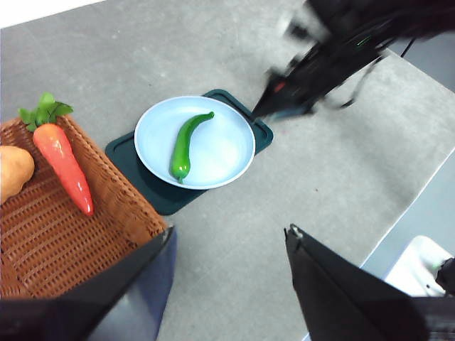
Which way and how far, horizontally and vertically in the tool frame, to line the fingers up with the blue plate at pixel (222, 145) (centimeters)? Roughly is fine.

2 left; 9 down

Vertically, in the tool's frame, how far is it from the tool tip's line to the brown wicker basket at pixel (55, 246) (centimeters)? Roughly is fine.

16 down

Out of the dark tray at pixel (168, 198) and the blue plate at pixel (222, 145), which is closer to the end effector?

dark tray

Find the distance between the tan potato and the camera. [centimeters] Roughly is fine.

42

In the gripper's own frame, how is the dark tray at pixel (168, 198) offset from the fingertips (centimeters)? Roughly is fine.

10 left; 14 down; 33 forward

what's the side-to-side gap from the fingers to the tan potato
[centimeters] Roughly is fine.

28 left

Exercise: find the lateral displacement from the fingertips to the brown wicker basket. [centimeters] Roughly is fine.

23 left

